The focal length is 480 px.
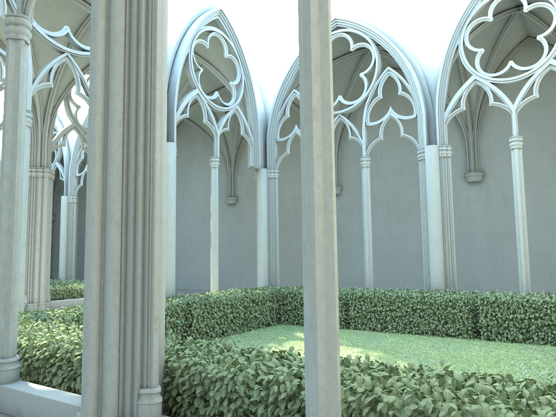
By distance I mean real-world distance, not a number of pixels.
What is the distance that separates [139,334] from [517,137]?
903 cm

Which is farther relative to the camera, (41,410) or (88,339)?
(41,410)

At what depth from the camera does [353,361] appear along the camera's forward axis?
11.3 ft

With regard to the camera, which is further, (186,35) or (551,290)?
(551,290)

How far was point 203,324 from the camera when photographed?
9.27 meters

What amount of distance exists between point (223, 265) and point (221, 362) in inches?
615

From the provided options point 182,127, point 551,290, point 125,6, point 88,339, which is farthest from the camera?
point 182,127

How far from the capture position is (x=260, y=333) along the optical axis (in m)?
10.1

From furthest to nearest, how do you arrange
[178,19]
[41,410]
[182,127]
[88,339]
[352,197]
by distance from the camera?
[182,127], [352,197], [178,19], [41,410], [88,339]

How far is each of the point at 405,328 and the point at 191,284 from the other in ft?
39.8

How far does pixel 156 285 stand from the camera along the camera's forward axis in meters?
3.40

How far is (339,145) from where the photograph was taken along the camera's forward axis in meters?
16.8

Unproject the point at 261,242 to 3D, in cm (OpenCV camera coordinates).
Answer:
(-43, 92, 1289)

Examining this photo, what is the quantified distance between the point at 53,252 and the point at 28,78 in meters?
20.5

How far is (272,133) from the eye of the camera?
13.3m

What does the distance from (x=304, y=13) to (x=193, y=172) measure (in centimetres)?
1833

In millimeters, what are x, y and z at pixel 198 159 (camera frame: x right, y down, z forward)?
(-3396, -2075, 20556)

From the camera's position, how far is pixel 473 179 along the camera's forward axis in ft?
46.2

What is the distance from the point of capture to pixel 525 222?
9.69 m

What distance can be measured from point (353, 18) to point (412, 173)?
17.5 ft

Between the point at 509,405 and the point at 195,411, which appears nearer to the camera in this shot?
the point at 509,405

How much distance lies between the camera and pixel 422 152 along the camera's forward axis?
35.6ft

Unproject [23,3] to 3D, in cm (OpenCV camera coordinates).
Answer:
(-253, -204, 478)
